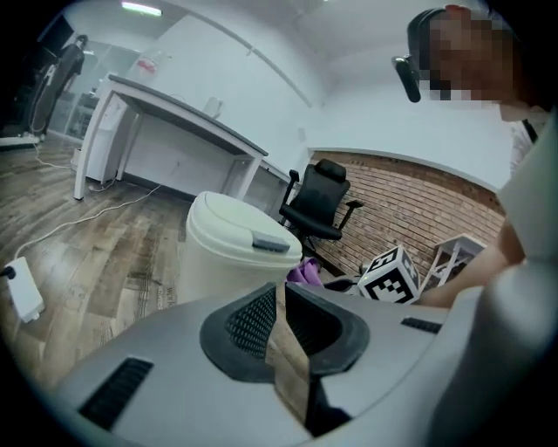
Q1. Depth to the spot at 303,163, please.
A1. roughly 1.98 m

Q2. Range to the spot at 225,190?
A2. roughly 1.55 m

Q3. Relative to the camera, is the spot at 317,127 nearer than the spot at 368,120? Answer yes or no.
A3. no

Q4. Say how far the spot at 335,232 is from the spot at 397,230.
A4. roughly 0.71 m

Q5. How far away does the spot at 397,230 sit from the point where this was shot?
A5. roughly 0.98 m

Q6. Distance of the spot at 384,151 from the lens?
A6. roughly 1.08 m

